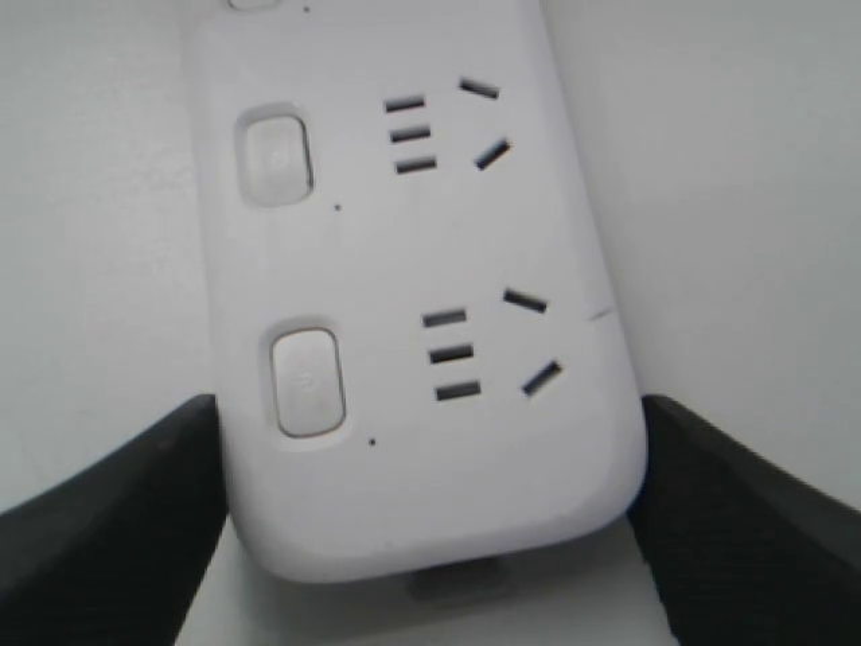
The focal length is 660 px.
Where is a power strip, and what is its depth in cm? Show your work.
Location: (428, 400)
Opposite edges: (210, 296), (601, 252)
Size in the image = sqrt((601 - 210)^2 + (296 - 252)^2) = 393 px
Actual size ≈ 7.5 cm
Depth = focal length * actual size / size in the image = 660 * 7.5 / 393 = 12.6 cm
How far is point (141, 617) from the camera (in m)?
0.092
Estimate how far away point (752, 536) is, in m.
0.088
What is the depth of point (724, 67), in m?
0.163
